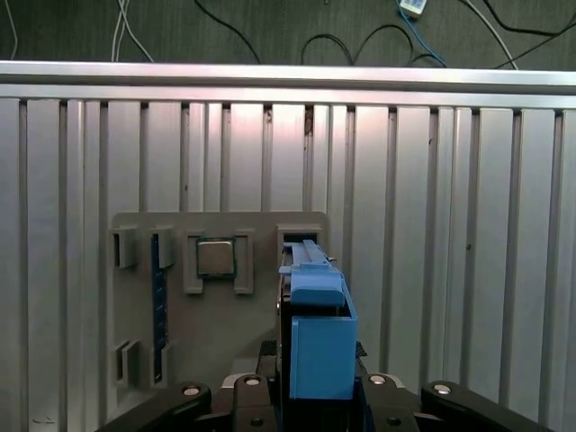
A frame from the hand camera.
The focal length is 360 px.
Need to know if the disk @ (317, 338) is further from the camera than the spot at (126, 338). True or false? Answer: false
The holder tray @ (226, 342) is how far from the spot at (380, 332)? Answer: 15.0 cm
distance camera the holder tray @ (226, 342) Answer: 34.4 cm
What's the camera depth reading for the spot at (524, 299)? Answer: 34.6 cm
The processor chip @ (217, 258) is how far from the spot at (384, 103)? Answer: 21.6 cm
